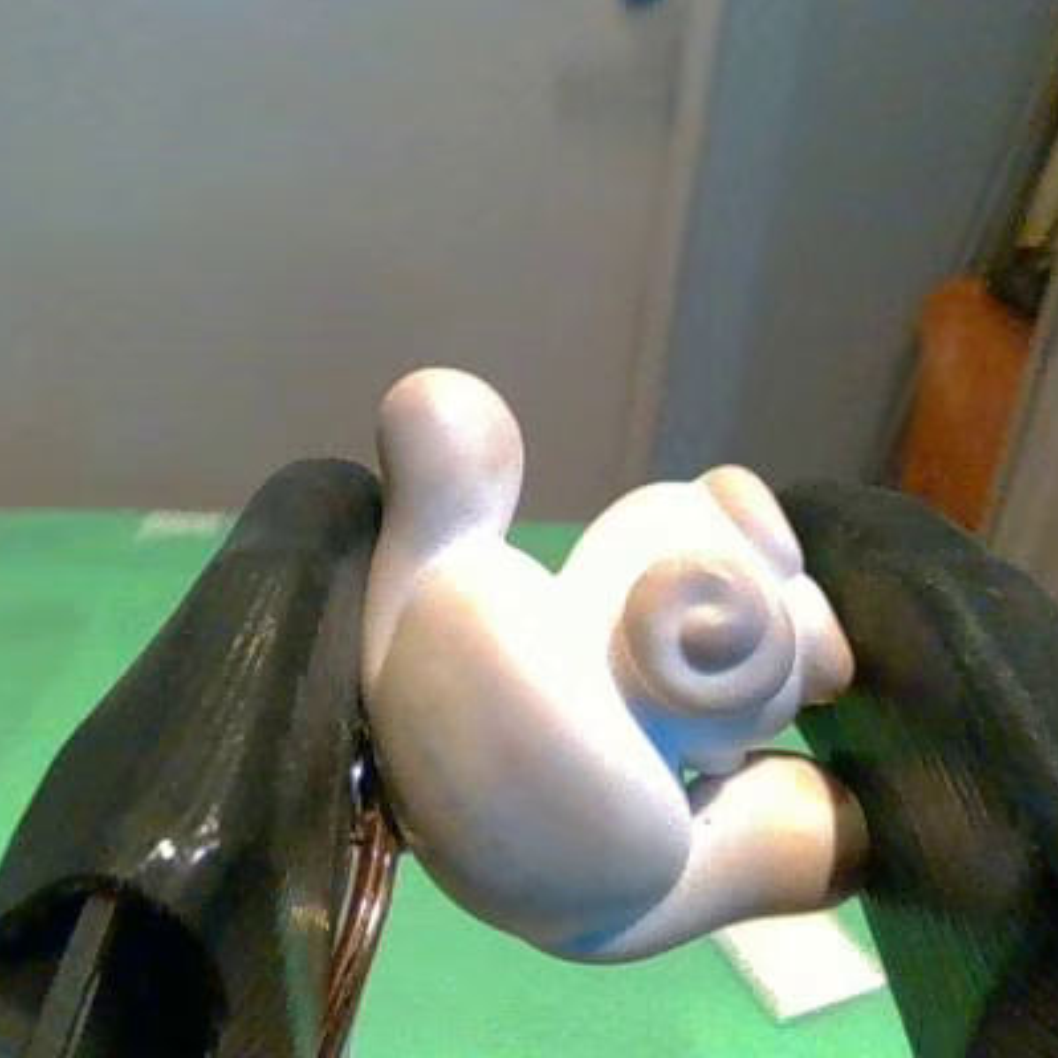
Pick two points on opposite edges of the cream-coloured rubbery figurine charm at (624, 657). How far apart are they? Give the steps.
Actual size ≈ 3.6 cm
Opposite edges: (364, 675), (843, 642)
Size in the image = √((843 − 364)² + (675 − 642)²) = 480 px
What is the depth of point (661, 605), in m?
0.07
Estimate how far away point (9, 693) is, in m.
0.51
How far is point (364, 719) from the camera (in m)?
0.08
